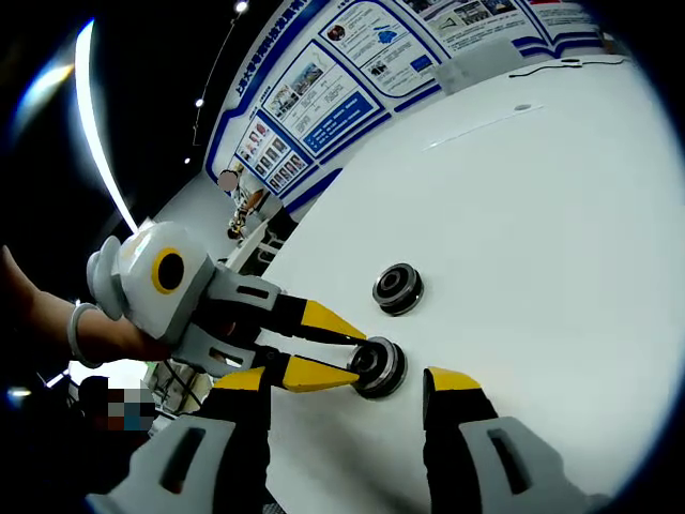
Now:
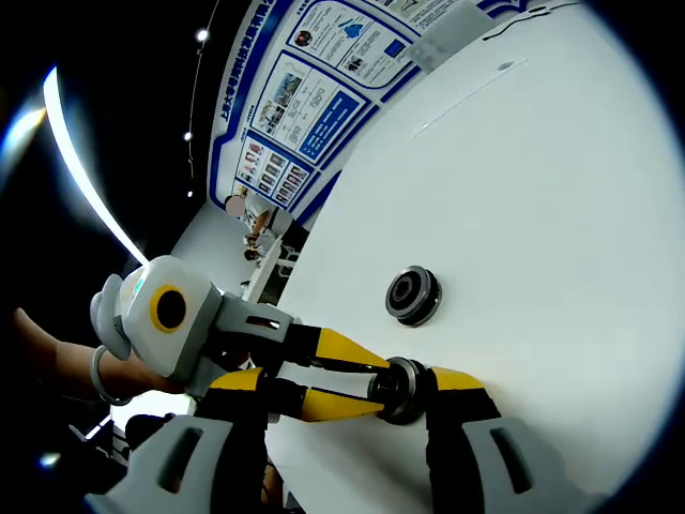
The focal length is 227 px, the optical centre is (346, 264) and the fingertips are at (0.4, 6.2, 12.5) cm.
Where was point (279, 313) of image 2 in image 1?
[269, 284]
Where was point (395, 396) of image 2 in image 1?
[371, 371]
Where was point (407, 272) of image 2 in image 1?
[397, 267]
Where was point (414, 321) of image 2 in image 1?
[395, 310]
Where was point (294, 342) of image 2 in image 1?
[281, 311]
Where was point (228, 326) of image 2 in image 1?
[219, 294]
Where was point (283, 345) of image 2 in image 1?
[270, 313]
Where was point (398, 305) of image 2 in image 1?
[384, 294]
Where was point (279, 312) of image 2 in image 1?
[269, 283]
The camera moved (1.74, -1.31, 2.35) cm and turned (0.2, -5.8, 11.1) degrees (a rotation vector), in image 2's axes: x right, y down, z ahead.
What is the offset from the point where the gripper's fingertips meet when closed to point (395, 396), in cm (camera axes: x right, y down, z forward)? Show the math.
Same point in image 1: (371, 371)
Lens distortion: too large to triangulate
Estimated depth ≈ 11.2 cm
Right of the camera ≈ 2.8 cm
Down from the camera ≈ 7.6 cm
Offset = (right, down, depth) - fingertips = (2.8, 7.6, 11.2) - (0.4, 6.2, 12.5) = (2.4, 1.4, -1.3) cm
Between the fingers? maybe
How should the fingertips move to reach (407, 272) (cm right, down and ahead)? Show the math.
Same point in image 1: (397, 267)
Lens distortion: small
Corrected for the turn = (397, 267) rotated by (-0.2, 5.8, -11.1) degrees = (421, 255)
Shift in y = 255 - 272 = -17 px
Pixels from centre = 255 - 264 = -9 px
Depth = (focal length × move down - pixels from centre × move ahead) / shift = (227 × (-1.31) - (-9) × 2.35) / (-17) = (-297.37 - (-21.15)) / (-17) = -276.22 / (-17) = 16.2 cm
Right of the camera = (x - centre x) × depth / focal length = (407 - 346) × 16.2 / 227 = 4.4 cm
Down from the camera = (y - centre y) × depth / focal length = (272 - 264) × 16.2 / 227 = 0.6 cm
Offset = (right, down, depth) - fingertips = (4.4, 0.6, 16.2) - (0.4, 6.2, 12.5) = (4.0, -5.6, 3.7) cm
Between the fingers? no
